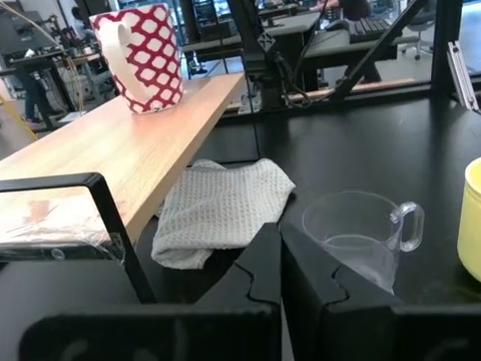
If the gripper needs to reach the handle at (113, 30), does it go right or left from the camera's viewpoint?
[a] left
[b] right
a

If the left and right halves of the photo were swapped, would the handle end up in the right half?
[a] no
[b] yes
b

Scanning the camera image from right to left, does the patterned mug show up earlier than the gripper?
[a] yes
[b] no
b

